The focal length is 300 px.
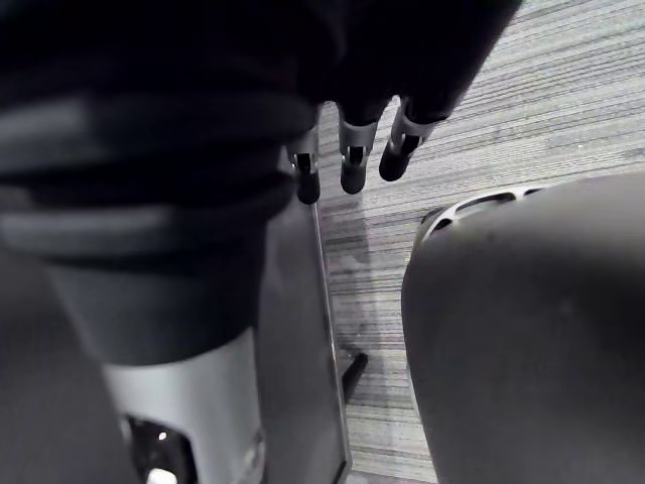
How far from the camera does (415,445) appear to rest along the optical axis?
0.63m

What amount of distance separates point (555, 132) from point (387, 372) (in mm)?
550

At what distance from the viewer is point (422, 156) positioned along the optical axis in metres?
0.62

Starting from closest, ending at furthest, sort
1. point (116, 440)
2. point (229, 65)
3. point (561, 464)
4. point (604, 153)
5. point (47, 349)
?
point (229, 65), point (561, 464), point (47, 349), point (116, 440), point (604, 153)

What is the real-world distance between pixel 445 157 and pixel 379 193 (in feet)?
0.47

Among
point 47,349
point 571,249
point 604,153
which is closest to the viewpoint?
point 571,249

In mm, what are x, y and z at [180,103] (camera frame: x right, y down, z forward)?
(-21, -24, 49)

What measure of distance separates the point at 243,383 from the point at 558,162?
26.73 inches

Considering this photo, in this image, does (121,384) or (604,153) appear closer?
(121,384)

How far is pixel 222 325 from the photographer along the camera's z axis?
0.07 metres

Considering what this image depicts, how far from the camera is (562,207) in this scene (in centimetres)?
16.4

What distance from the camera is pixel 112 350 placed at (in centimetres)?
6.2

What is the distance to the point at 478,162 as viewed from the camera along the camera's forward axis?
1.932 ft

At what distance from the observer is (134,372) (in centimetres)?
6.4

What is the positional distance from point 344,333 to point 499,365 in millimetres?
527

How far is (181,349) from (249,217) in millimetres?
31

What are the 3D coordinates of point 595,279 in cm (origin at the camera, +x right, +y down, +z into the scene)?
(12.3, 1.1, 13.3)

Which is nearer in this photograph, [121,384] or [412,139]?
[121,384]

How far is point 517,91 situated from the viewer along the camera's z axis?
558mm

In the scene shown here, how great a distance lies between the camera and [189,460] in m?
0.07

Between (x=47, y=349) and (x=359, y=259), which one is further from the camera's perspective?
(x=359, y=259)

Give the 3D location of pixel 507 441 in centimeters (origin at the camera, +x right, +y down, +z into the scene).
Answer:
(8.8, 8.5, 13.9)

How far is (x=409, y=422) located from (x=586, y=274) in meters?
0.61
